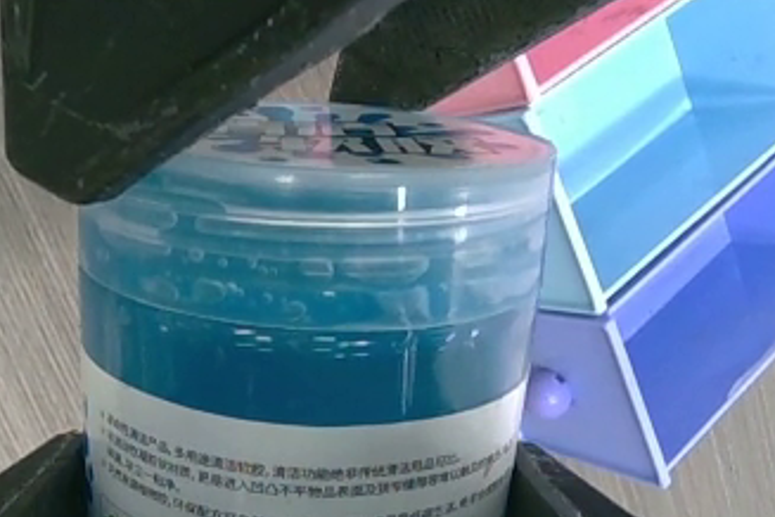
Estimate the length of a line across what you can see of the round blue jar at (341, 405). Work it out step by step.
True span ≈ 5.6 cm
Endpoints: (86, 376), (517, 426)
Apparent span = √((517 − 86)² + (426 − 376)²) = 434 px
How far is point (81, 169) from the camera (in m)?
0.096
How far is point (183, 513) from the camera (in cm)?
11.2
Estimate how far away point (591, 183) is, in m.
0.401
